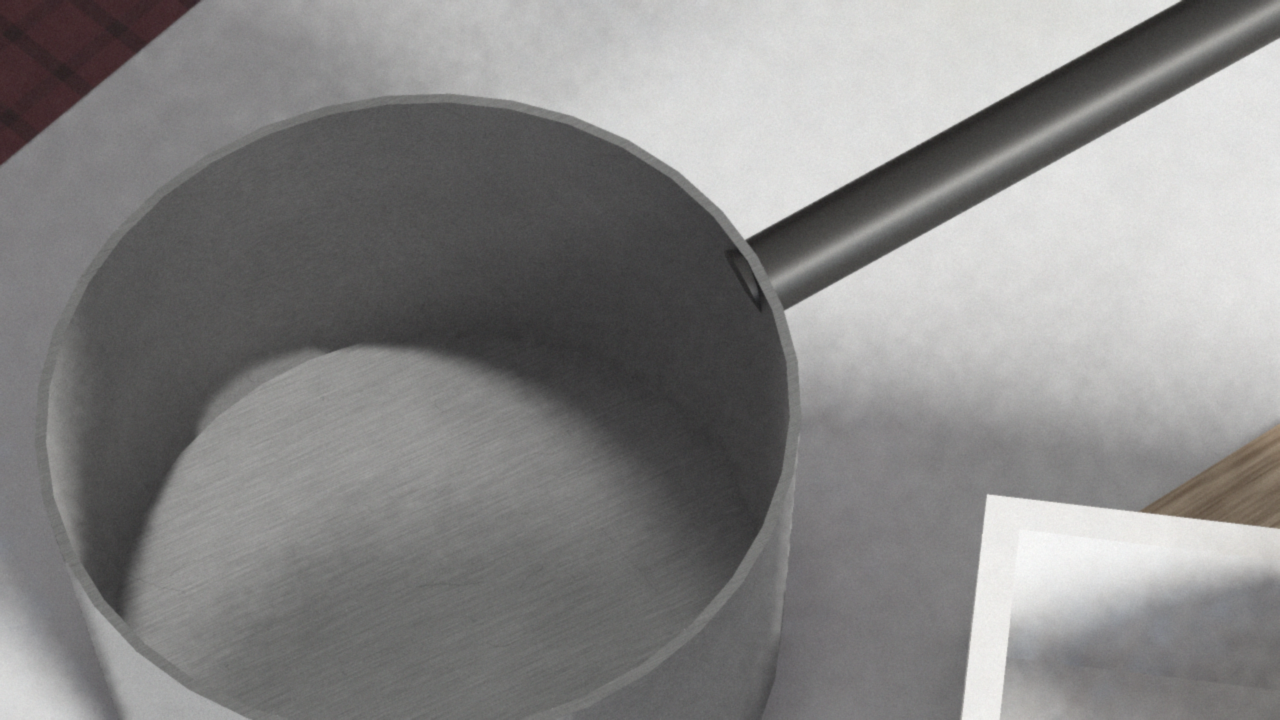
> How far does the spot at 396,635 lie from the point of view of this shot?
107 cm
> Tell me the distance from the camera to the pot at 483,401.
111 cm
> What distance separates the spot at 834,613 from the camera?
108 cm
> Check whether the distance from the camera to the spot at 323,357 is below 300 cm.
yes
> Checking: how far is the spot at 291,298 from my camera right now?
109 cm
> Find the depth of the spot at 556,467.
110 cm
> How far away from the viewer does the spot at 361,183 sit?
106 cm
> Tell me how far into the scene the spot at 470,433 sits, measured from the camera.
111 cm
